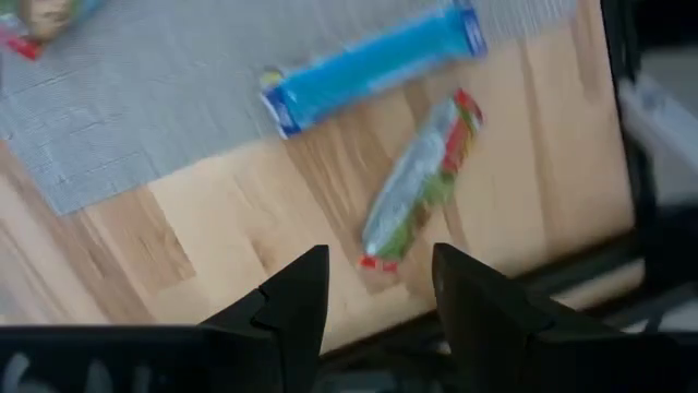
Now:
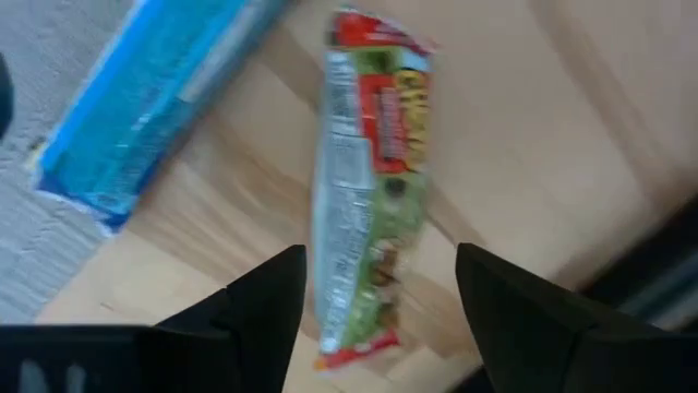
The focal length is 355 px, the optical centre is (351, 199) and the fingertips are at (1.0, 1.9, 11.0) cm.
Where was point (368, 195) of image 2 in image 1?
[429, 176]
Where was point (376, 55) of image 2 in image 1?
[466, 113]
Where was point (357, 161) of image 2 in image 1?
[434, 156]
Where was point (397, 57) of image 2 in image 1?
[473, 118]
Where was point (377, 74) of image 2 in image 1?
[462, 122]
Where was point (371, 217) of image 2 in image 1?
[424, 189]
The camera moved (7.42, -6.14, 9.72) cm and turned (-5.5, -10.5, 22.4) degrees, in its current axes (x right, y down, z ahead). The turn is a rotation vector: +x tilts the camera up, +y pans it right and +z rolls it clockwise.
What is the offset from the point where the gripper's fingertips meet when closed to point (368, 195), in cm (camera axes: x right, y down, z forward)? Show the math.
Match in image 1: (429, 176)
Lens distortion: small
Without the rotation = (429, 176) rotated by (5.5, 10.5, -22.4) degrees = (478, 97)
Disparity in x = 478 - 368 = 110 px
Pixels from centre = 478 - 351 = 127 px
Depth = (focal length · move right - pixels from centre · move ahead) / disparity = (355 · 7.42 - 127 · 9.72) / 110 = (2634.1 - 1234.44) / 110 = 1399.66 / 110 = 12.7 cm
Right of the camera = (x - centre x) · depth / focal length = (368 - 351) · 12.7 / 355 = 0.6 cm
Down from the camera = (y - centre y) · depth / focal length = (195 - 199) · 12.7 / 355 = -0.1 cm
From the fingertips = (right, down, depth) - fingertips = (0.6, -0.1, 12.7) - (1.0, 1.9, 11.0) = (-0.4, -2.0, 1.7) cm
Is that point where the fingertips would close? no
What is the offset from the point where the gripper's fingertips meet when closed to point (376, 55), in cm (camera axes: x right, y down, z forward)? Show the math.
Match in image 1: (466, 113)
Lens distortion: small
Without the rotation = (466, 113) rotated by (5.5, 10.5, -22.4) degrees = (493, 14)
Disparity in x = 493 - 376 = 117 px
Pixels from centre = 493 - 351 = 142 px
Depth = (focal length · move right - pixels from centre · move ahead) / disparity = (355 · 7.42 - 142 · 9.72) / 117 = (2634.1 - 1380.24) / 117 = 1253.86 / 117 = 10.7 cm
Right of the camera = (x - centre x) · depth / focal length = (376 - 351) · 10.7 / 355 = 0.8 cm
Down from the camera = (y - centre y) · depth / focal length = (55 - 199) · 10.7 / 355 = -4.3 cm
From the fingertips = (right, down, depth) - fingertips = (0.8, -4.3, 10.7) - (1.0, 1.9, 11.0) = (-0.2, -6.2, -0.3) cm
Is that point where the fingertips would close? no
